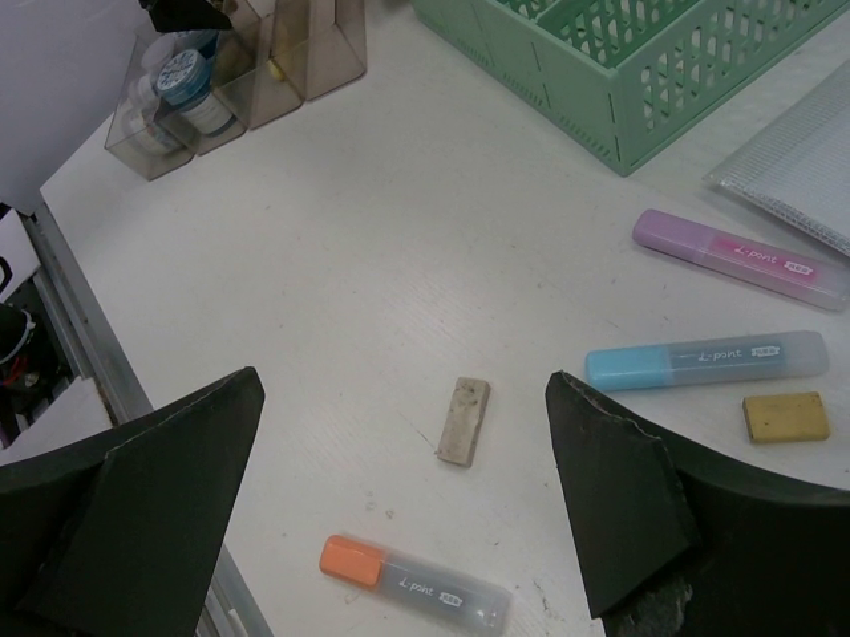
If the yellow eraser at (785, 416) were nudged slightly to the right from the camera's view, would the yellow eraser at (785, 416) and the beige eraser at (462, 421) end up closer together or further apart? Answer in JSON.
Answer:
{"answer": "further apart"}
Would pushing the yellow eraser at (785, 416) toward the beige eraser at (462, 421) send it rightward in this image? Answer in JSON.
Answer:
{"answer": "no"}
